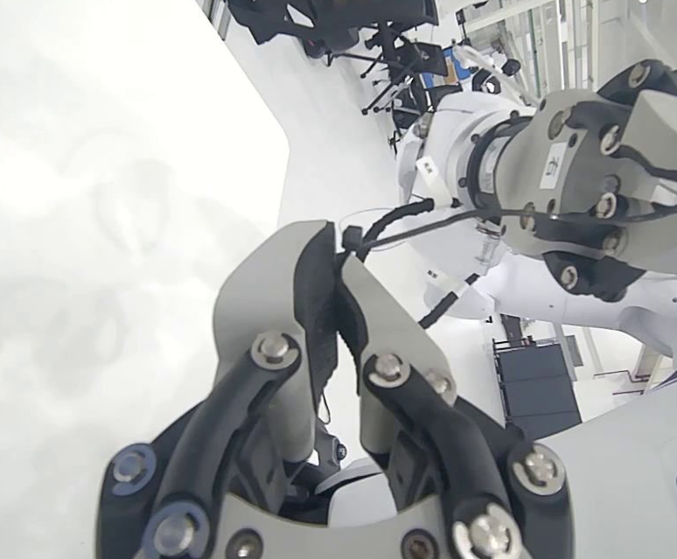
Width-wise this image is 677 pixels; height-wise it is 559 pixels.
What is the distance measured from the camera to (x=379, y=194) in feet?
11.823

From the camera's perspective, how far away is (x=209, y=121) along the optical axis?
479mm

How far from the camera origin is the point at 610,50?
5.268 meters

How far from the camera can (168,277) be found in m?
0.376

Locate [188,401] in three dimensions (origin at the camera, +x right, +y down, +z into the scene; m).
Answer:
(-0.131, 0.107, 0.366)

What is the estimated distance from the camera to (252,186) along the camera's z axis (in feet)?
1.771

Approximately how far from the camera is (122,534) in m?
0.066

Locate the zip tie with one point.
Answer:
(354, 243)

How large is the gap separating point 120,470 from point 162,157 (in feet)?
1.264

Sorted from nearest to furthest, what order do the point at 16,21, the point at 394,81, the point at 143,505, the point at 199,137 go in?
1. the point at 143,505
2. the point at 16,21
3. the point at 199,137
4. the point at 394,81

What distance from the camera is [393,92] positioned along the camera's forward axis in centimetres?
400.6

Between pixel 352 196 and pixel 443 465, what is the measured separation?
119.57 inches

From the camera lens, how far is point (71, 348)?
0.926ft

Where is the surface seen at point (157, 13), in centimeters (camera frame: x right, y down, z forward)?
(-19.8, -28.9, 42.7)

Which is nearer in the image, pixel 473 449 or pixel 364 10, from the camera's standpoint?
pixel 473 449

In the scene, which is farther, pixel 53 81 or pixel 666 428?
pixel 666 428

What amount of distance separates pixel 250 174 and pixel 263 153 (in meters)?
0.059

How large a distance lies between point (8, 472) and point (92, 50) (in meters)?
0.331
